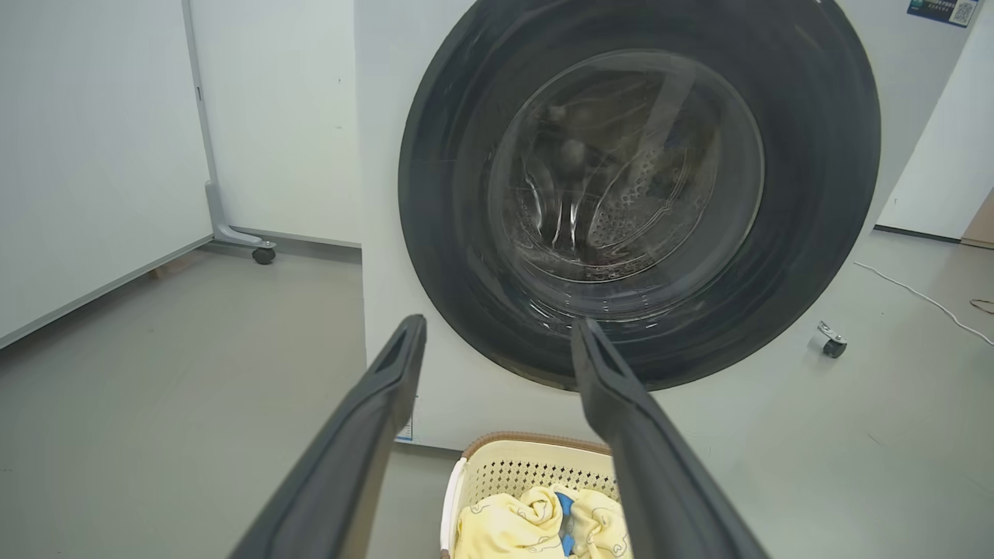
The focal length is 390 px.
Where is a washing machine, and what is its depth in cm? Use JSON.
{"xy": [633, 154], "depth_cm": 43.1}
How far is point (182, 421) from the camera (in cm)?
62.0
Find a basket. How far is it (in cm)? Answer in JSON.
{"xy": [509, 463], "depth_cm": 51.9}
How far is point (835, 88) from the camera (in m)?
0.32
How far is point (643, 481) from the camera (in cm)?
6.7
